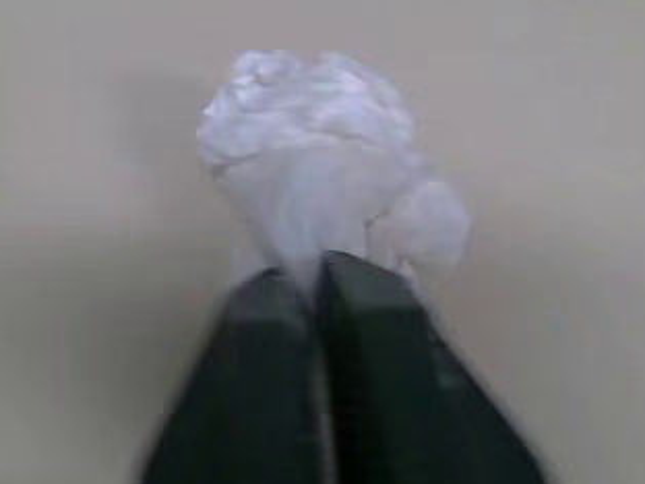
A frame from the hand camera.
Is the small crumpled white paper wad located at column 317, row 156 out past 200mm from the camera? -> No
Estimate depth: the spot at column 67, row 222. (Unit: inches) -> 4.7
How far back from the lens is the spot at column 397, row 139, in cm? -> 11.2
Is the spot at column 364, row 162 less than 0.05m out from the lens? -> No
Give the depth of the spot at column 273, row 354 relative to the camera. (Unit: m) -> 0.074
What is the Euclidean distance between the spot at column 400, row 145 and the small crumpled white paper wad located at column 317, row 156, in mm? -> 13
